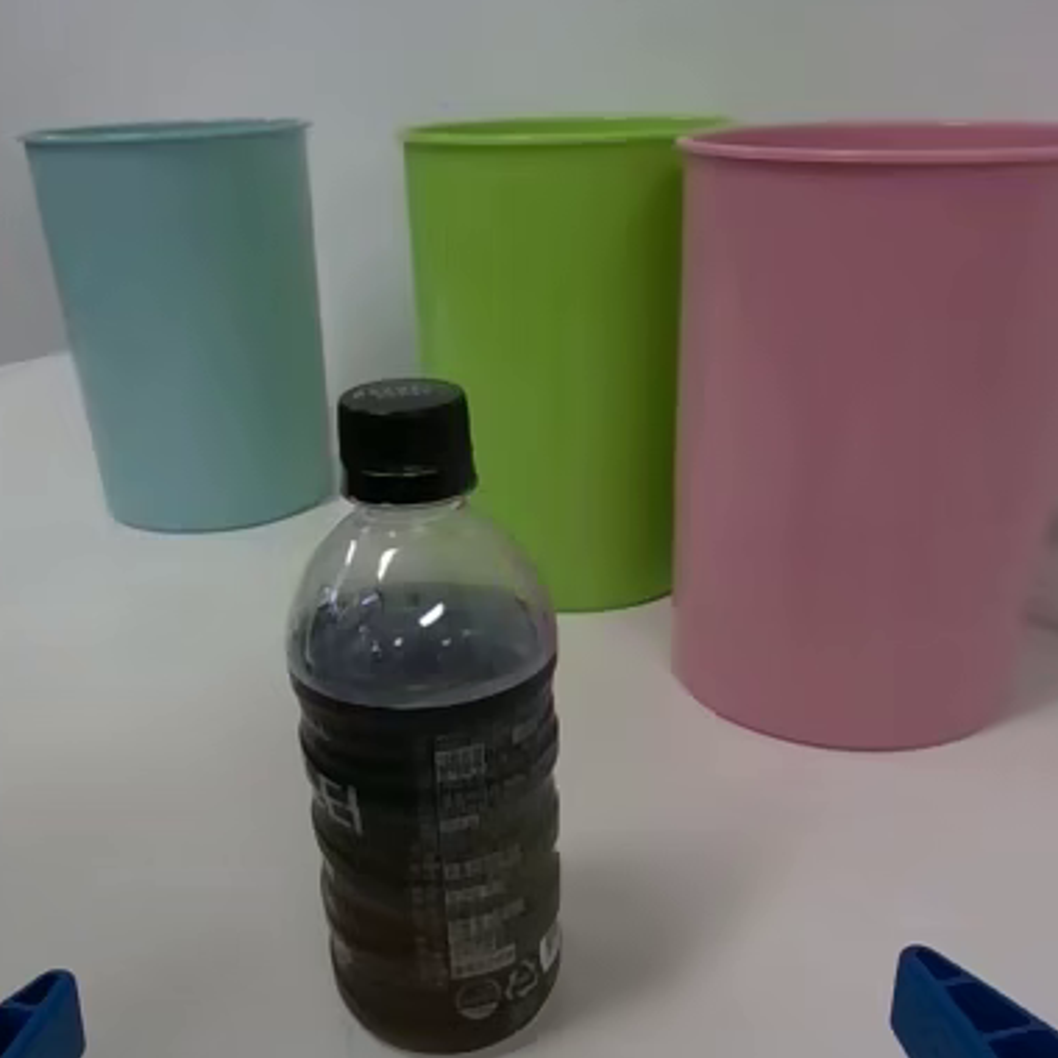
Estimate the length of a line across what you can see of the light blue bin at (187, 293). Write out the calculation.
Physical size ≈ 14.4 cm
Opposite edges: (72, 334), (319, 314)
Size in the image = sqrt((319 - 72)^2 + (334 - 314)^2) = 248 px
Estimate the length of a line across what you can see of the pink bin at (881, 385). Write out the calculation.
Physical size ≈ 26.3 cm
Opposite edges: (905, 748), (916, 124)
Size in the image = sqrt((916 - 905)^2 + (748 - 124)^2) = 624 px
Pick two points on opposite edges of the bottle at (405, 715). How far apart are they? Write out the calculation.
Physical size ≈ 6.4 cm
Opposite edges: (302, 717), (555, 714)
Size in the image = sqrt((555 - 302)^2 + (717 - 714)^2) = 253 px
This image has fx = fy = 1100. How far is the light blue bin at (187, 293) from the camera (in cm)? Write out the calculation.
Distance = focal length * physical size / size in the image = 1100 * 14.4 / 248 = 63.9 cm
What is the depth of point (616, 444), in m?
0.518
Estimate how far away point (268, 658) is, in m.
0.530
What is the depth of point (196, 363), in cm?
62.4
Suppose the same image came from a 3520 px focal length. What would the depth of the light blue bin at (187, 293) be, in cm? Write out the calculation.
Distance = focal length * physical size / size in the image = 3520 * 14.4 / 248 = 204.4 cm
